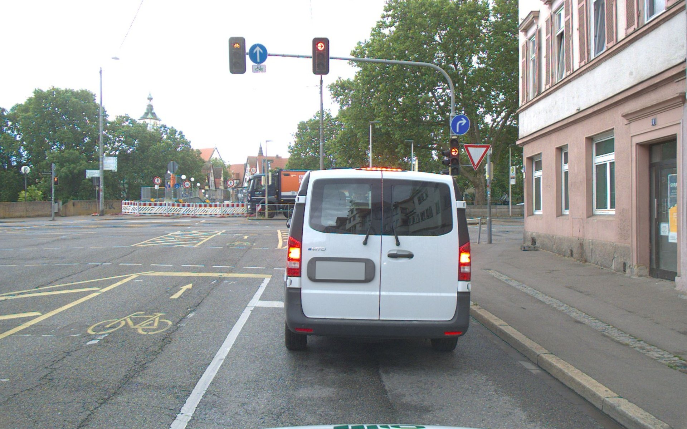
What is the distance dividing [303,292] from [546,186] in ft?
44.2

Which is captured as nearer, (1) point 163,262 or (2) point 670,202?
(2) point 670,202

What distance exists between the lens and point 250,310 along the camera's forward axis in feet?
27.3

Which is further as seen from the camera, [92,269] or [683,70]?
[92,269]

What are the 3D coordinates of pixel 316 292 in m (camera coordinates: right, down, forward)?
(-0.31, 0.73, 5.43)

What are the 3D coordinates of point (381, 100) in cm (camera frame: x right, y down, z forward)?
(242, -777, 4278)

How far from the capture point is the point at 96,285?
1029cm

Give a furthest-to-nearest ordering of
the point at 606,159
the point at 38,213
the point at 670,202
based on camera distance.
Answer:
the point at 38,213 > the point at 606,159 > the point at 670,202

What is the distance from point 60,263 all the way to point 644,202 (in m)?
12.7

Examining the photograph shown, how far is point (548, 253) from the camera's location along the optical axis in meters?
16.2

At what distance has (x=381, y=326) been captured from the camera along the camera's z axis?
535 cm

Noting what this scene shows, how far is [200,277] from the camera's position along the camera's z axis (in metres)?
11.5

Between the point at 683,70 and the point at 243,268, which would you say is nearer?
the point at 683,70

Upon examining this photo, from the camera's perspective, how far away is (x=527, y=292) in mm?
9920

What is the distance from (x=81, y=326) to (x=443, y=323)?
4.59 meters

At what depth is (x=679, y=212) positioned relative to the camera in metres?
10.1

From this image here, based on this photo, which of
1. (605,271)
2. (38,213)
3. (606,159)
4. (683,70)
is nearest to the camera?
(683,70)

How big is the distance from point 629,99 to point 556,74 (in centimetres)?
471

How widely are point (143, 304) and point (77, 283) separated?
257 centimetres

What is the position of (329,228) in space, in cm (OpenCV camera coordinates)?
(-18, 16, 541)

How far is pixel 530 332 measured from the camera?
678 cm

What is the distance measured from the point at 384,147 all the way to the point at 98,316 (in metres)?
43.1

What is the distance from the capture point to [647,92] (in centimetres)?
1108
